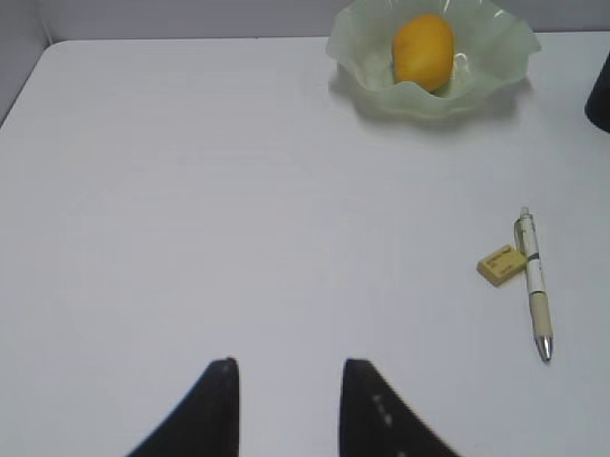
Which direction must the eraser be moved, horizontally, to be centred in the photograph? Answer in JSON.
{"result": "left"}
If the fingers spread to 4 centimetres, is the eraser narrow enough for them? Answer in JSON.
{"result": true}
